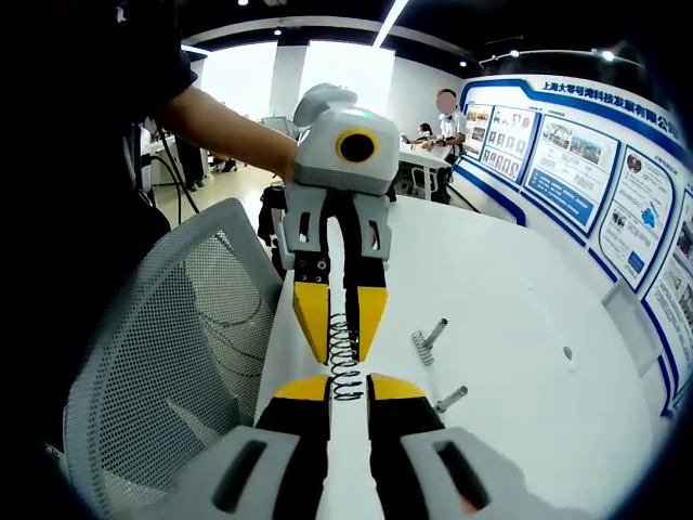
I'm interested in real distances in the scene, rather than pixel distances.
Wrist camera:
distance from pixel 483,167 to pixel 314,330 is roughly 3900 millimeters
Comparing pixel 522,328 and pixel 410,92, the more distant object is pixel 410,92.
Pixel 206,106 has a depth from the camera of 199 millimeters.
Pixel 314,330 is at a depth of 132 millimeters.
